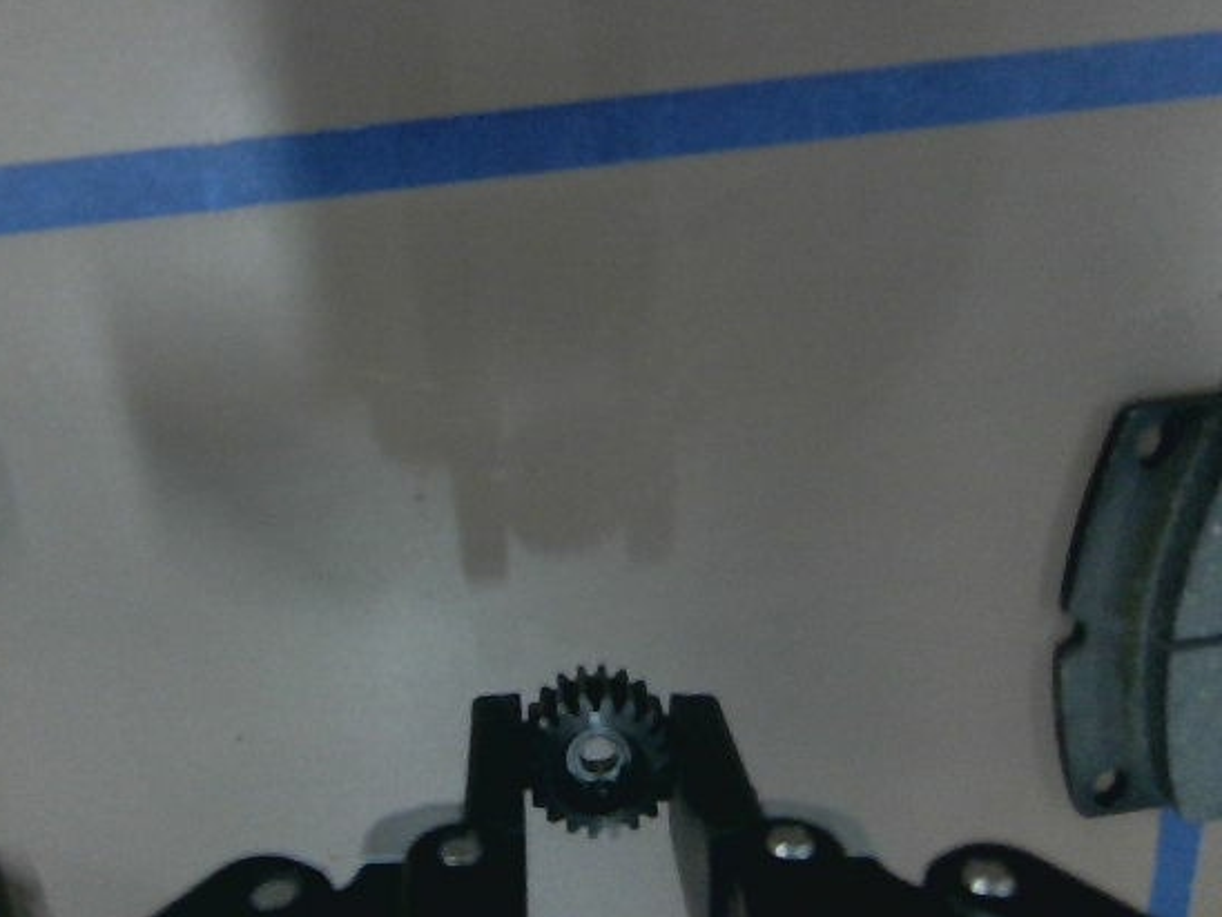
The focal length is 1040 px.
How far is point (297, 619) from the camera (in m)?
0.18
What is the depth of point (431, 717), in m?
0.19
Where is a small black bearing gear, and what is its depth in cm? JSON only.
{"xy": [600, 728], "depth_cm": 14.4}
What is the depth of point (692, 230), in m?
0.17
